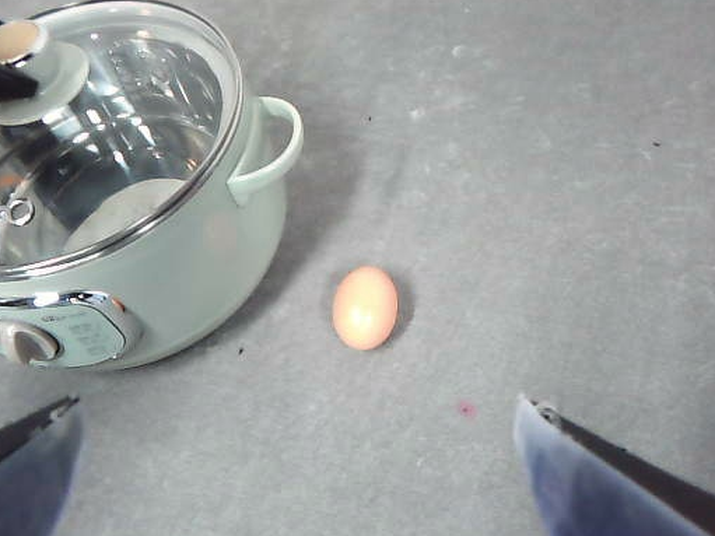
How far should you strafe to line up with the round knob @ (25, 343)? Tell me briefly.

It comes to 17.0 centimeters left.

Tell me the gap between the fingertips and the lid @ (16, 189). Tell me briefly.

That's about 41.9 centimeters.

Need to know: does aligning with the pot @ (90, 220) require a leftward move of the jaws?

Yes

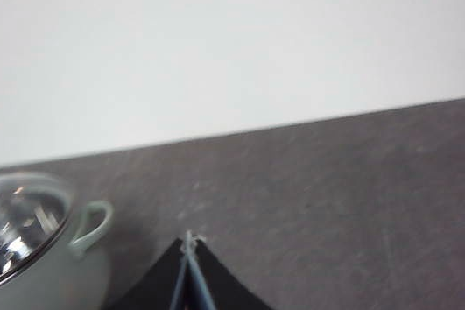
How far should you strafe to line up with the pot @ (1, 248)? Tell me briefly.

It comes to 23.6 centimeters left.

